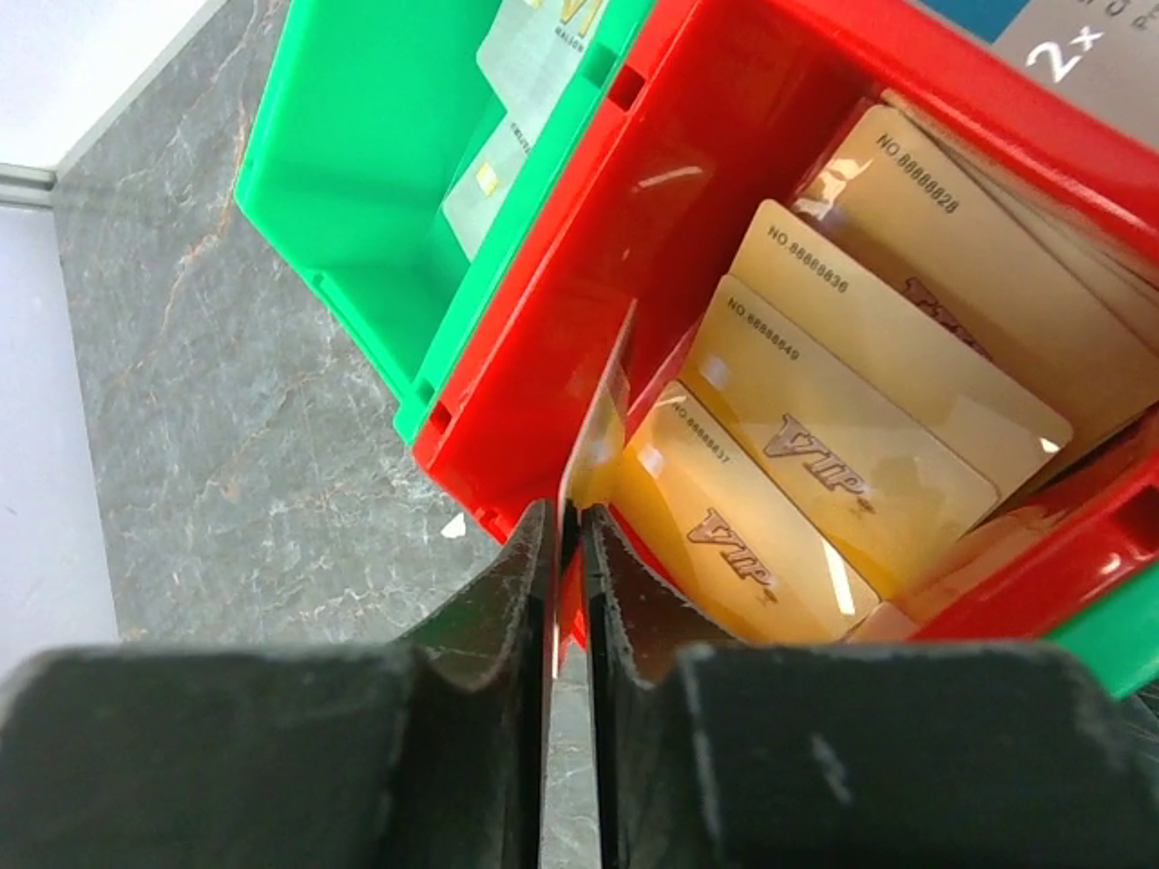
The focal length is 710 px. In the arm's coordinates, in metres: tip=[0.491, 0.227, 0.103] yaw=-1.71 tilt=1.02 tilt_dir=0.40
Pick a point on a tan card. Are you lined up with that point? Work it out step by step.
Tan card: at (915, 361)
Where the gripper would land, going straight down: (731, 483)
Gap right in the picture ≈ 0.054 m
Gap up in the picture ≈ 0.034 m
Picture right, in the arm's axes = (cos(yaw), sin(yaw)) = (cos(-1.71), sin(-1.71)) = (-0.139, -0.990)
Picture up, in the arm's axes = (-sin(yaw), cos(yaw)) = (0.990, -0.139)
Move = gap right · picture right + gap up · picture up = 0.054 · (-0.139, -0.990) + 0.034 · (0.990, -0.139) = (0.026, -0.058) m
Goal = tip + move = (0.491, 0.227) + (0.026, -0.058) = (0.517, 0.169) m
Length of the move = √(0.026² + (-0.058)²) = 0.064 m
Lined up (within 0.02 m)? 0.064 ≥ 0.02, so no
